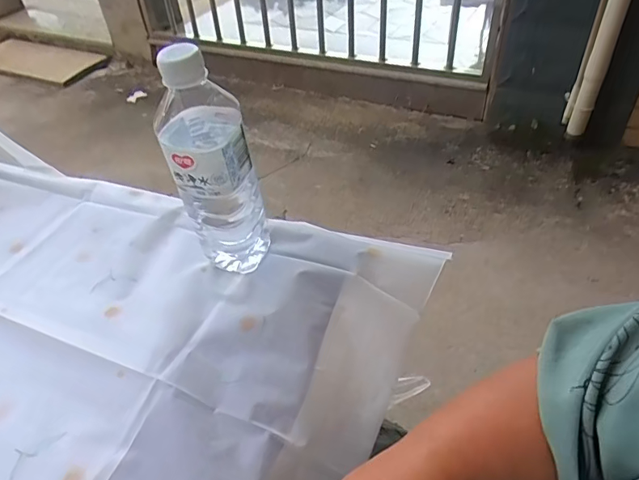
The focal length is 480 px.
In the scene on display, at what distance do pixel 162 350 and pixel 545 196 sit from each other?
121.9 centimetres

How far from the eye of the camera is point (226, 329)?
423mm

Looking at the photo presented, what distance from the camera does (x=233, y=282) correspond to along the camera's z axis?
464mm

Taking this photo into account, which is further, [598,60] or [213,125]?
[598,60]

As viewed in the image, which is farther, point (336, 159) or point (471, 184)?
point (336, 159)

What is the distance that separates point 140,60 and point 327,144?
112.6 centimetres

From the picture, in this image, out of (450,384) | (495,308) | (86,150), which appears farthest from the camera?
(86,150)

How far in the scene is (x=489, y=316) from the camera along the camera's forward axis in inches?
40.95

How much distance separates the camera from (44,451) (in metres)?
0.36

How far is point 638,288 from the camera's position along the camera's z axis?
1106 millimetres

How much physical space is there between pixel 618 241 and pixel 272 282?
1.07 m

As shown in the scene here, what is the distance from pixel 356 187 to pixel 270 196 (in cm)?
26.0

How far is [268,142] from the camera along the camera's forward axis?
1657 mm

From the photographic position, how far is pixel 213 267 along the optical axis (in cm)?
47.5

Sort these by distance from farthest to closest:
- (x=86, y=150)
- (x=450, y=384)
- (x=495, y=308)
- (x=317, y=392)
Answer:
(x=86, y=150)
(x=495, y=308)
(x=450, y=384)
(x=317, y=392)

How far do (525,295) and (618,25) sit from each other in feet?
2.13

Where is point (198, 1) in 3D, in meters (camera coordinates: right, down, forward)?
(-0.491, -0.969, 1.953)

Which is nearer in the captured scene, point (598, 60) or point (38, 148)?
point (598, 60)

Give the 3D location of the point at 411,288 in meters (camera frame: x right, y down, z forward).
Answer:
(0.086, 0.046, 0.451)

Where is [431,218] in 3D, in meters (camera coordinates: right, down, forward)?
(0.302, -0.057, 1.297)

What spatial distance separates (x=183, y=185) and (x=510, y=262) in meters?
0.96

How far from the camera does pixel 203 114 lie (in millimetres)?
409

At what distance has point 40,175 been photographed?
2.029 ft
